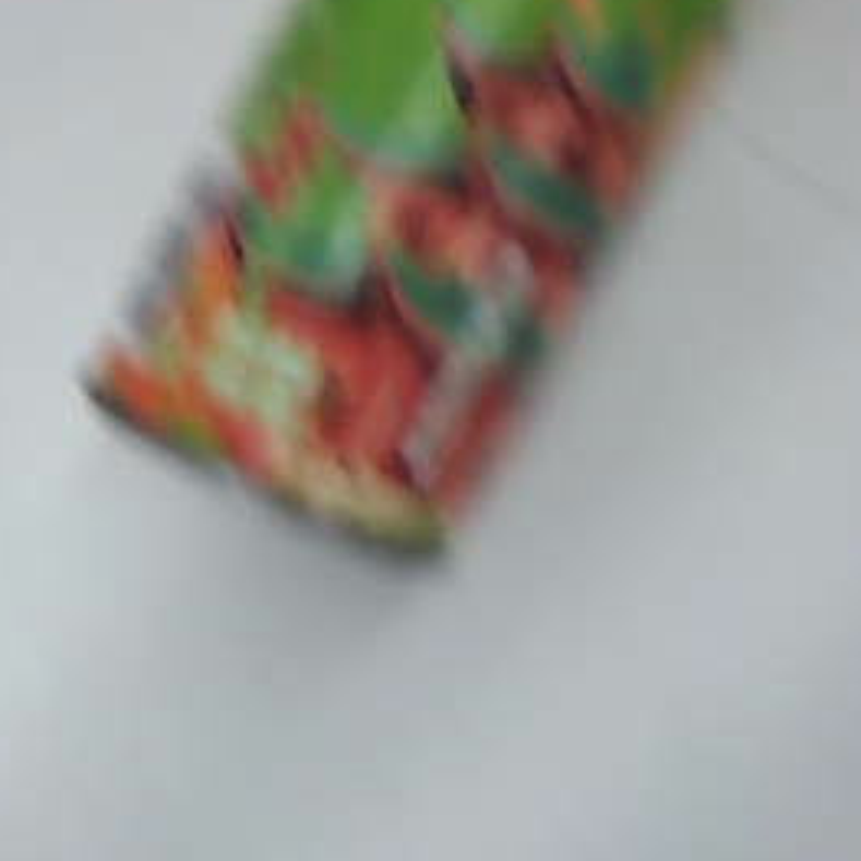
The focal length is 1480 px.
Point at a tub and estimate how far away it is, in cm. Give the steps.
Location: (440, 184)
Edges: (287, 16), (631, 206)
Span in pixels = sqrt((631 - 287)**2 + (206 - 16)**2) = 393 px
Physical span ~ 5.7 cm
Depth = focal length * physical span / span in pixels = 1480 * 5.7 / 393 = 21.5 cm
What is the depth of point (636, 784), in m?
0.274
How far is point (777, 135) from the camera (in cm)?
25.9
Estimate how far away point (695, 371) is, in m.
0.265
